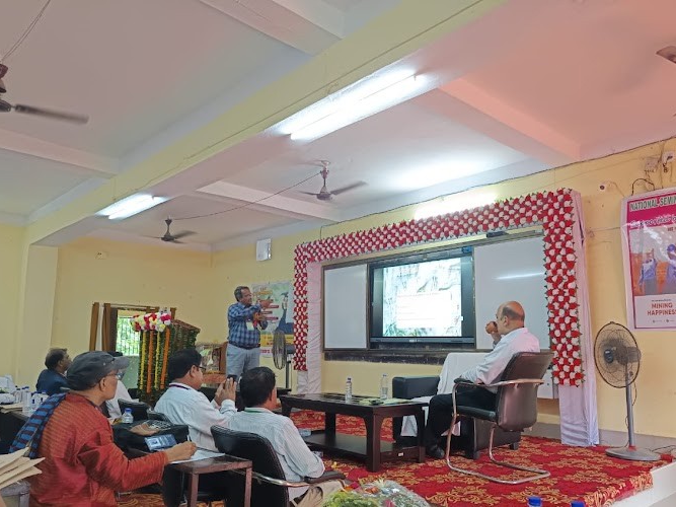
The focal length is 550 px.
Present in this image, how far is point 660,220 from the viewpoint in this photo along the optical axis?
4.99 m

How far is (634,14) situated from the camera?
3462 millimetres

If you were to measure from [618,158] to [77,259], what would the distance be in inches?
330

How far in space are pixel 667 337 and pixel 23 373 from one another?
28.0 feet

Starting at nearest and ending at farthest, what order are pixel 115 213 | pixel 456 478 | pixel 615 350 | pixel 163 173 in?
pixel 456 478 → pixel 615 350 → pixel 163 173 → pixel 115 213

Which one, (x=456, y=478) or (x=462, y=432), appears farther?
(x=462, y=432)

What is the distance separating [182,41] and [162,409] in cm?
249

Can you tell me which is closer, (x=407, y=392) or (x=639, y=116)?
(x=639, y=116)

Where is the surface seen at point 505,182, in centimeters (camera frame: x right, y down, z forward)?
(191, -82, 631)

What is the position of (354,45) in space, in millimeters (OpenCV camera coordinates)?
(105, -1343, 3573)

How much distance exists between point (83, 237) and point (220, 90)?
6.18 meters

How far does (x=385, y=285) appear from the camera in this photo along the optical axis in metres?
7.72

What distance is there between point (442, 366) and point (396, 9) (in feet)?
15.2

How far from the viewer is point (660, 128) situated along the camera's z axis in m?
5.07

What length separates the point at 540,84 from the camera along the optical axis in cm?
438

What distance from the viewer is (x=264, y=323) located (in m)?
6.89

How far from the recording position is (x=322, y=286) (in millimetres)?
8714

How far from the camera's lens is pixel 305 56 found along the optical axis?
405cm

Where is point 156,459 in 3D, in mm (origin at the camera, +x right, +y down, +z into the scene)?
(-736, 837, 2259)

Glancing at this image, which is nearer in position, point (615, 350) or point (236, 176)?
point (615, 350)

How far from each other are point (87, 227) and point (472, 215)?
517 cm

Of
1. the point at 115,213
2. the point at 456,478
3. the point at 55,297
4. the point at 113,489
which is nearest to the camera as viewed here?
the point at 113,489

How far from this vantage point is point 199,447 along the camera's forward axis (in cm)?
325
